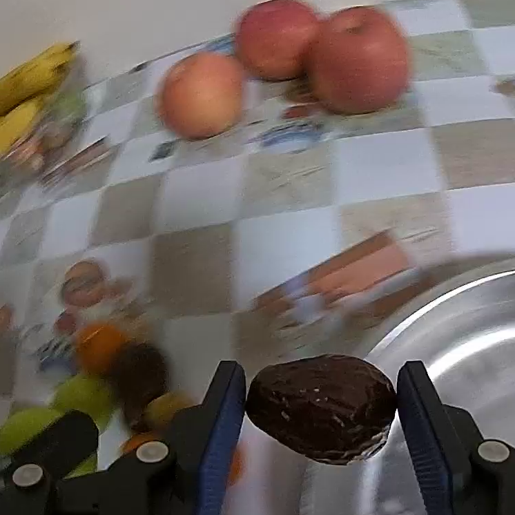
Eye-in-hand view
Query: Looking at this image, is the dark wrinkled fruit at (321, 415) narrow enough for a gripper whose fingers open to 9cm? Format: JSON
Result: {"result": true}
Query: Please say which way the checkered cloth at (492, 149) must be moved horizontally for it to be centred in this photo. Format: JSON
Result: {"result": "left"}
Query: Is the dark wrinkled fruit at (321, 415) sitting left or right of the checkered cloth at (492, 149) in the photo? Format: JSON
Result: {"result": "left"}
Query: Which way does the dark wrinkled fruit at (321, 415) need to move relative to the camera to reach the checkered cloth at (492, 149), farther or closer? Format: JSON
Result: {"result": "farther"}
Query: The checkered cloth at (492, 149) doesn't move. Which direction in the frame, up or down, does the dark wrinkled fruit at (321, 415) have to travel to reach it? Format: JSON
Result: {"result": "up"}
